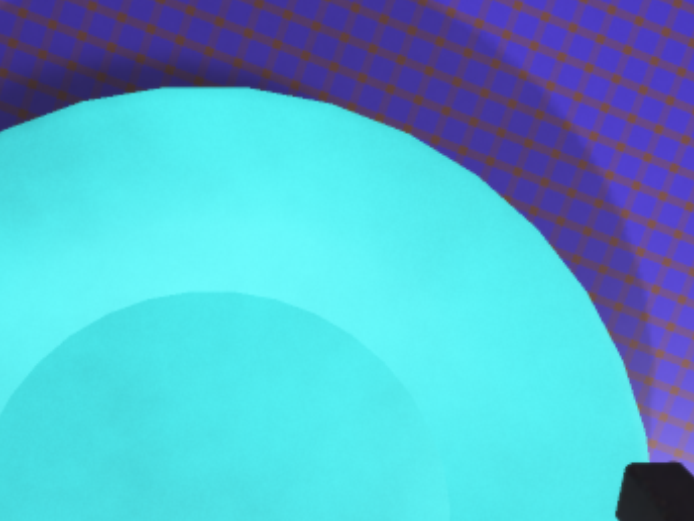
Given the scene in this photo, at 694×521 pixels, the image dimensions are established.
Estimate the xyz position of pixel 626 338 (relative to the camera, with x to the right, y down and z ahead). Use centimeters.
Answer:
(7.9, 2.3, 23.0)

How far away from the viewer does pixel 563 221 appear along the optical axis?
0.750 ft

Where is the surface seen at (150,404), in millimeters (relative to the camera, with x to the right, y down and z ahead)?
(-54, 40, 207)

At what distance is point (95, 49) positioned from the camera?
21.2 centimetres

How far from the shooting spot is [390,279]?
0.693 feet

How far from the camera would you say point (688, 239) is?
23.4 centimetres

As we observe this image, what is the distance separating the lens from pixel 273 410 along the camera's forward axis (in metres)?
0.212

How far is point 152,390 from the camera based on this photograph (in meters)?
0.207

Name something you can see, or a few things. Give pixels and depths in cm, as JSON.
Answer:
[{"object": "plate", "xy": [210, 513], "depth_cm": 20.8}]

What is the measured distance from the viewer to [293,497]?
0.212 metres

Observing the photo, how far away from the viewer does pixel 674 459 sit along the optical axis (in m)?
0.231
